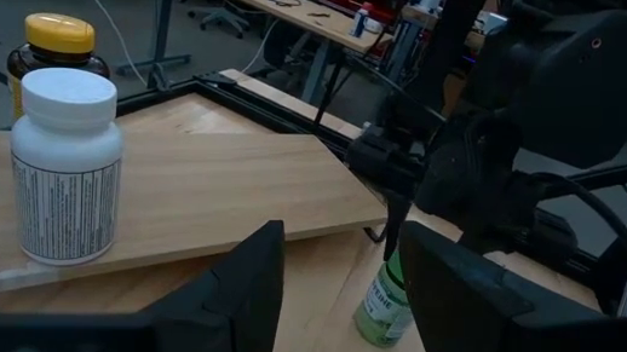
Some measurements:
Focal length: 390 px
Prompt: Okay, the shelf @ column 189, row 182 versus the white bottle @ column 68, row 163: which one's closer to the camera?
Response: The white bottle

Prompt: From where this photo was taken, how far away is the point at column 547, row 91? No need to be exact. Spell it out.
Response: One hundred ninety-seven millimetres

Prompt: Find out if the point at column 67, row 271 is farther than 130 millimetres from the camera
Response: Yep

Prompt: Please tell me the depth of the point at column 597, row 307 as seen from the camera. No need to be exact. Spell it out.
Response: Five hundred forty-six millimetres

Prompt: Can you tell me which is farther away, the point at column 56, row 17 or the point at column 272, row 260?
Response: The point at column 56, row 17

